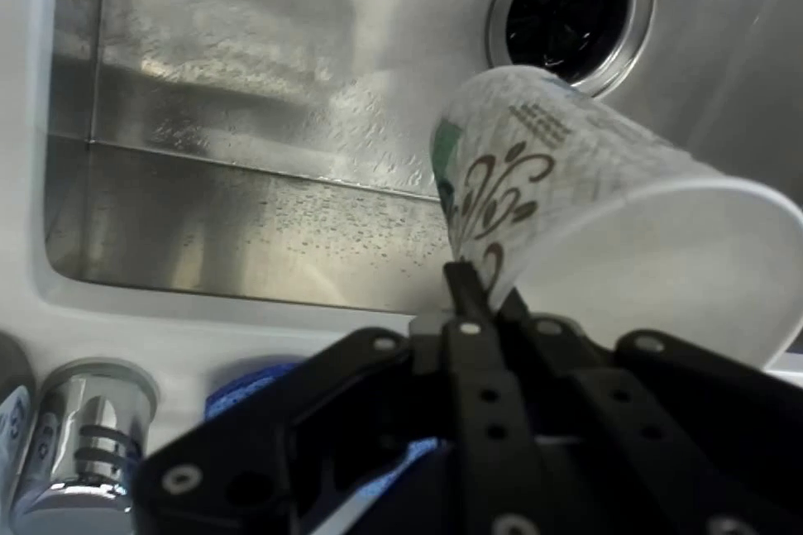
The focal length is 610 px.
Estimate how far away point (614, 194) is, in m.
0.13
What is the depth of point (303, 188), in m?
0.40
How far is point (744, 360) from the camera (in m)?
0.17
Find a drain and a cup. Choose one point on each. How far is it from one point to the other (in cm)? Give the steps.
Drain: pixel (574, 0), depth ≈ 40.6 cm
Cup: pixel (633, 240), depth ≈ 19.2 cm
Gap across the image ≈ 17.0 cm
Depth gap = 40.6 − 19.2 = 21.4 cm
Distance = √(gap across the image² + depth gap²) = √(17.0² + 21.4²) = 27.3 cm
